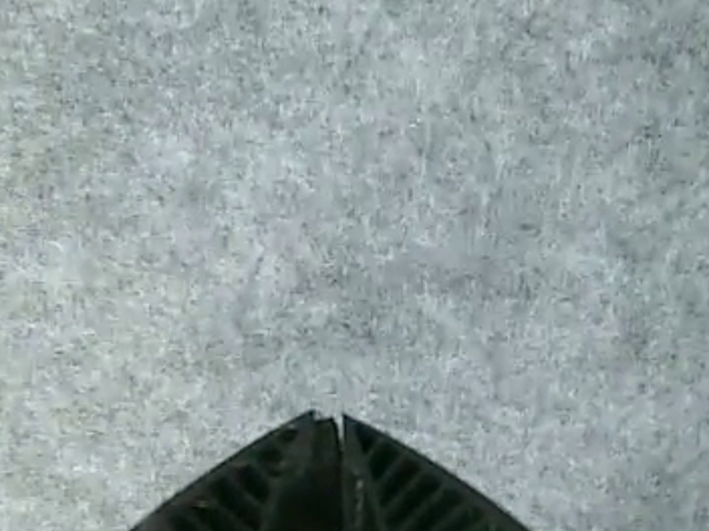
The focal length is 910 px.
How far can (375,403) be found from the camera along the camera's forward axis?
0.24 m

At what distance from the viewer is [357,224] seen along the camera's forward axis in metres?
0.23

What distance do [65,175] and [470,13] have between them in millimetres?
111

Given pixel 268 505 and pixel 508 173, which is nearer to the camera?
pixel 268 505

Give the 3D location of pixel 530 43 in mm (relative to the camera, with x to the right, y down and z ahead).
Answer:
(42, -53, 218)

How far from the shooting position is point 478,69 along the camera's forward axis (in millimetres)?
221

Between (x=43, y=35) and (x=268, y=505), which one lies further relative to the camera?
(x=43, y=35)

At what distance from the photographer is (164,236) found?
0.24 metres

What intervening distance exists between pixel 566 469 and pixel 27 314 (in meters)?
0.15

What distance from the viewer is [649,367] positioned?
0.23 metres

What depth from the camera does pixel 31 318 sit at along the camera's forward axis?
25.2 centimetres

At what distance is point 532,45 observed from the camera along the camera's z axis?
0.714 ft

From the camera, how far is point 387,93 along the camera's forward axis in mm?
225

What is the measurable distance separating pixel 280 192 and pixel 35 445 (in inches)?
4.05

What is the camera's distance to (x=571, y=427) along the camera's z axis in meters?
0.24

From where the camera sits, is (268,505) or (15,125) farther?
(15,125)

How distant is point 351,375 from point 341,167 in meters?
0.06

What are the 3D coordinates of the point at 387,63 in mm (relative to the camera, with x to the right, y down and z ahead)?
(8, -49, 223)

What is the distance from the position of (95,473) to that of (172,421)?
28mm

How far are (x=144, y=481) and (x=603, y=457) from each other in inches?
5.00

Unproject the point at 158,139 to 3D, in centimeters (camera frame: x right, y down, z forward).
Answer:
(-5.0, -3.2, 23.7)
